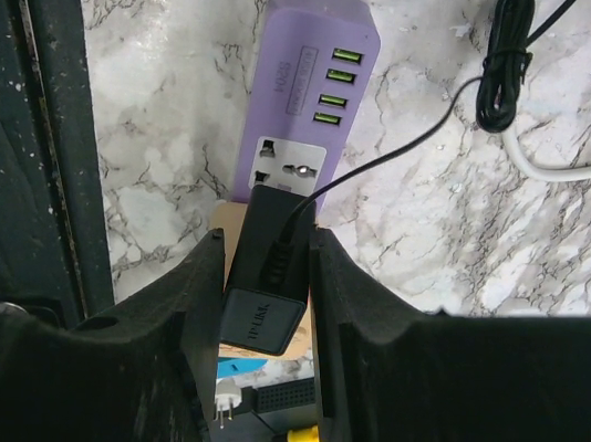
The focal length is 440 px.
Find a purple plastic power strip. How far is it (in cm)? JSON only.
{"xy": [309, 22], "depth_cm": 17.1}
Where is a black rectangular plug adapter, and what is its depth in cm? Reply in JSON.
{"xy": [262, 312], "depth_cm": 13.7}
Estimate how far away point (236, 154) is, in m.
0.249
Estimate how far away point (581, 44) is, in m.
0.210
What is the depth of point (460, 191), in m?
0.270
